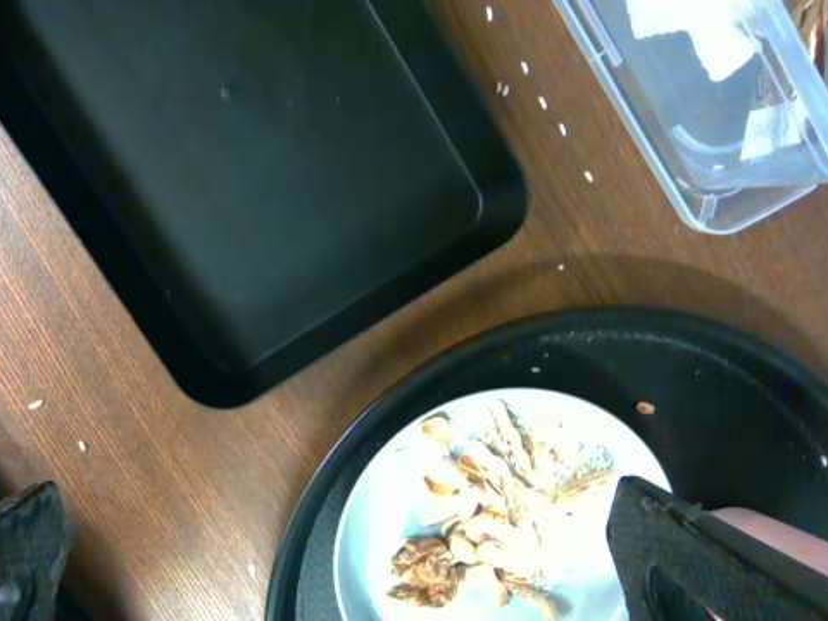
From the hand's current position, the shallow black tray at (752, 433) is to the right.
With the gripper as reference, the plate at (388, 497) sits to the right.
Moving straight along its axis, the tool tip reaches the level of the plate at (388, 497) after 15.5 centimeters.
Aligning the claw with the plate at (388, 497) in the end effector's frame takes 2.5 centimeters right and 14.9 centimeters down.
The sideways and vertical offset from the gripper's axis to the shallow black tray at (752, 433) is 23.4 centimeters right and 12.9 centimeters down.
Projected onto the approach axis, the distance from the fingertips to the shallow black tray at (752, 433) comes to 18.3 centimeters.
